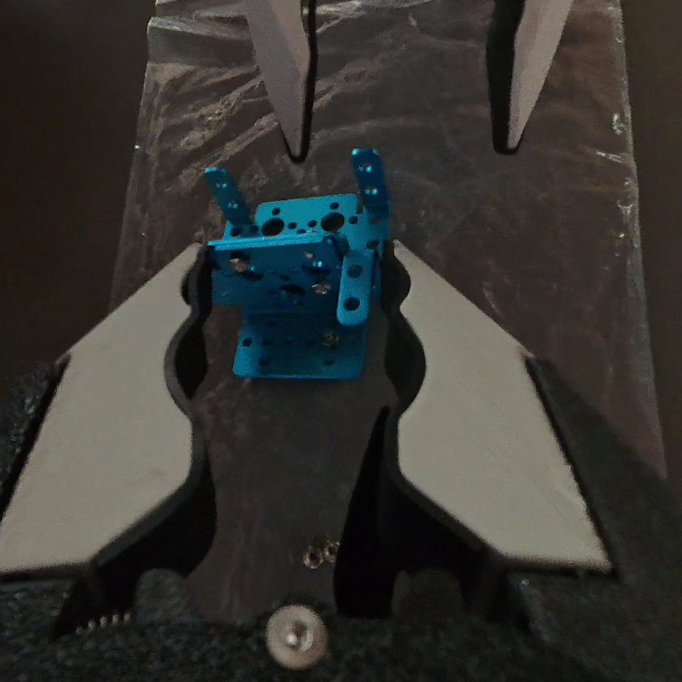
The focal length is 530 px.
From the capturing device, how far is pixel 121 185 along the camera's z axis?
0.641ft

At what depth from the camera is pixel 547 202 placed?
17.1 centimetres

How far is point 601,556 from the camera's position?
0.067 metres

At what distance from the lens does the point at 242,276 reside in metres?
0.153

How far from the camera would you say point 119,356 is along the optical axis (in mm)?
91

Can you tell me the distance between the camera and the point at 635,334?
6.33 inches

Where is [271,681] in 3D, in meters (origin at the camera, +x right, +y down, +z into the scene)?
(-0.007, 0.031, 0.051)

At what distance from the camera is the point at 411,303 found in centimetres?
10.8

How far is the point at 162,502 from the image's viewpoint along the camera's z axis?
0.069m

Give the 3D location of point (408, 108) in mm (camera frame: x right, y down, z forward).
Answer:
(23, -84, 184)

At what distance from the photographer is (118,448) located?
0.075 m
